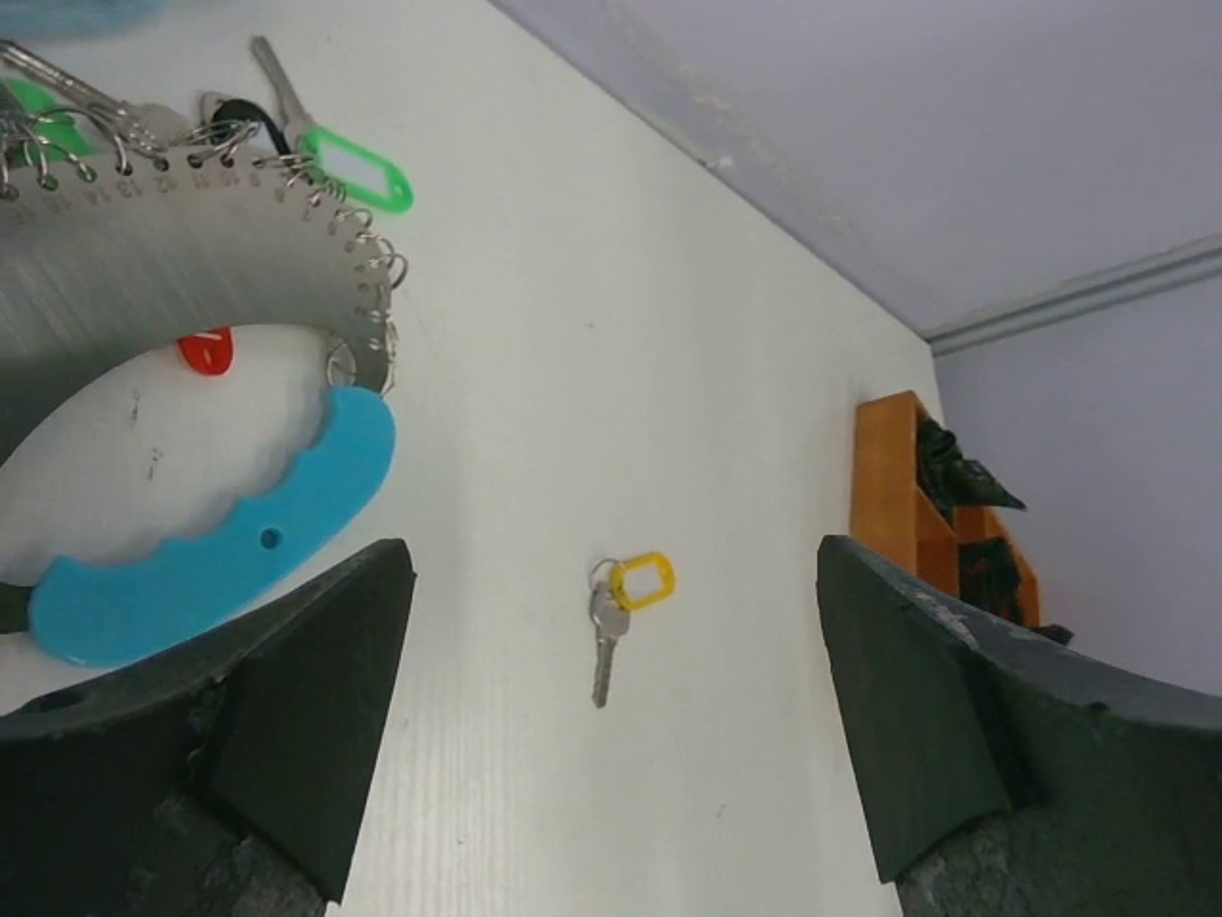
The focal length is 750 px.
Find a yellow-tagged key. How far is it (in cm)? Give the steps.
Location: (642, 581)
Endpoints: (633, 558), (651, 602)
Size in pixels = √((651 − 633)² + (602 − 558)²) = 48 px
Real size ≈ 2.3 cm
Depth = focal length × real size / size in pixels = 750 × 2.3 / 48 = 35.9 cm
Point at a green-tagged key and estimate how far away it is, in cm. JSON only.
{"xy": [375, 182], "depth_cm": 28.4}
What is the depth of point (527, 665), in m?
0.292
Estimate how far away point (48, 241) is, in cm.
18.3
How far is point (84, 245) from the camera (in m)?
0.189
